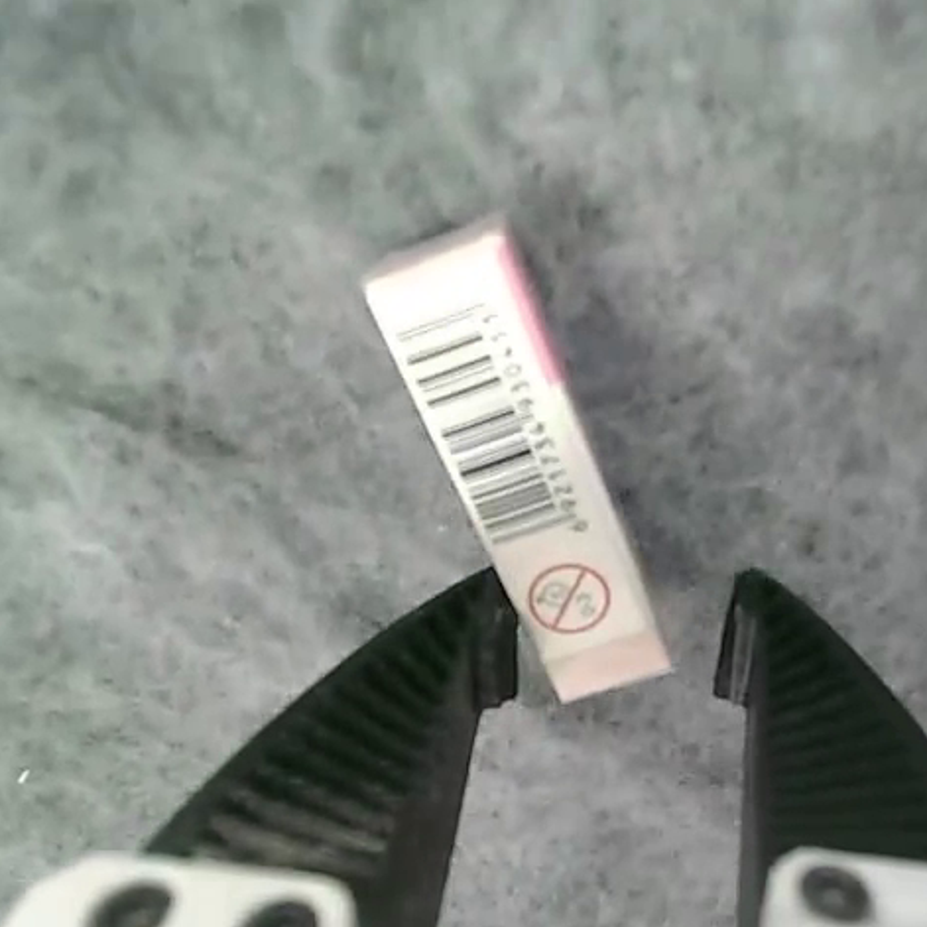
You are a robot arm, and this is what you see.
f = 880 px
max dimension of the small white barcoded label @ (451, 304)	6.4 cm
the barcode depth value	10.4 cm
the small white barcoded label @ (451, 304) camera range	10.1 cm
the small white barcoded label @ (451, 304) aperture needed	1.7 cm
